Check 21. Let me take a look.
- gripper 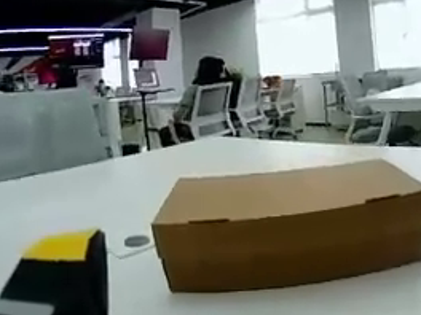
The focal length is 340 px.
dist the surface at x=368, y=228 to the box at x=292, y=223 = 8.2 cm
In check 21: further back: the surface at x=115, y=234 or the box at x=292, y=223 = the surface at x=115, y=234
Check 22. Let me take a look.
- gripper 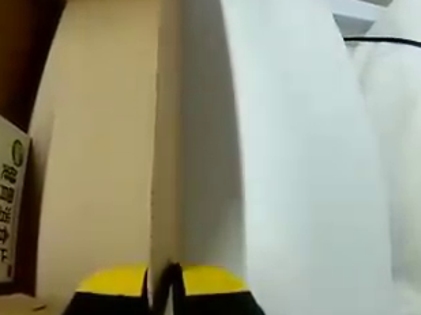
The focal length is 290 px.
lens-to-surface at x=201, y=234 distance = 18.0 cm
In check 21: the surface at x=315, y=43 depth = 516.9 cm
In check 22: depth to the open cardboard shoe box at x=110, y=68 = 21.2 cm
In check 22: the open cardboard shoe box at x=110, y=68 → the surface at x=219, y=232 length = 15.0 cm
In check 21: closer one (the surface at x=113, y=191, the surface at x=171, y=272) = the surface at x=171, y=272
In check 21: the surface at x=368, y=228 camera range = 31.7 cm
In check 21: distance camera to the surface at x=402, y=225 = 31.3 cm
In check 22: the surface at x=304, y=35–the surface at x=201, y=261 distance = 20.0 cm
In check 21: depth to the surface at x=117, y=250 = 46.9 cm
